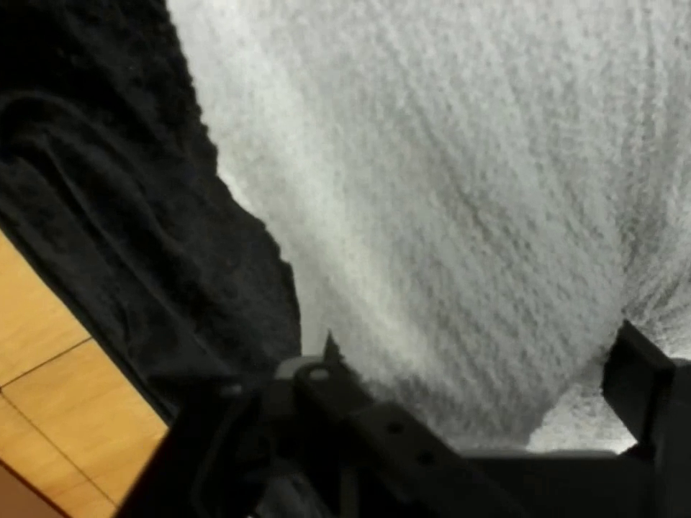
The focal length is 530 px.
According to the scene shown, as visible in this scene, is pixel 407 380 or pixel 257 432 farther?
pixel 407 380

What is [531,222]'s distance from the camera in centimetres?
12.6

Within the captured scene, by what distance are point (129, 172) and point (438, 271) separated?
0.359 ft

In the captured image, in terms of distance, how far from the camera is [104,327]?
0.703ft

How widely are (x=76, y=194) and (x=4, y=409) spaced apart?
13.9cm

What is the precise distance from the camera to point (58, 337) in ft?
0.758

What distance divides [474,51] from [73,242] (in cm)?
15.3

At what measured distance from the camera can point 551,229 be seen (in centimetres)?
12.6

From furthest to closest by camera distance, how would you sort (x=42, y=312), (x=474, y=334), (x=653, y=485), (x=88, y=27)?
(x=42, y=312) → (x=88, y=27) → (x=474, y=334) → (x=653, y=485)

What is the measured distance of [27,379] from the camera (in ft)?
0.809

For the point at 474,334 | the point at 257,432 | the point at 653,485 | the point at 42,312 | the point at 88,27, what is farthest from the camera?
the point at 42,312

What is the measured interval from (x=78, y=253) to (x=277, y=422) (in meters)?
0.122

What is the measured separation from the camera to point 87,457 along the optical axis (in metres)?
0.261

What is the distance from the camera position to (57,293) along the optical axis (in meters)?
0.209

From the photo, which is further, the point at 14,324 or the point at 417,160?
the point at 14,324

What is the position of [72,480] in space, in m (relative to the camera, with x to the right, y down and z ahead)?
(-0.136, 0.111, 0.272)

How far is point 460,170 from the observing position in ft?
0.409

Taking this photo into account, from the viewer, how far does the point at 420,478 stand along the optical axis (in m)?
0.080

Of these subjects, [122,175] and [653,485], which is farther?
[122,175]

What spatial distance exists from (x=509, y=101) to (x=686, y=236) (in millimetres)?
58

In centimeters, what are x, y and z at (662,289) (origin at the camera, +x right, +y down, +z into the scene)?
(8.6, 0.8, 13.9)

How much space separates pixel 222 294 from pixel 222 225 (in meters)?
0.027

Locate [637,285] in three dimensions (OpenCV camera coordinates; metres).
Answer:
(0.077, 0.007, 0.135)
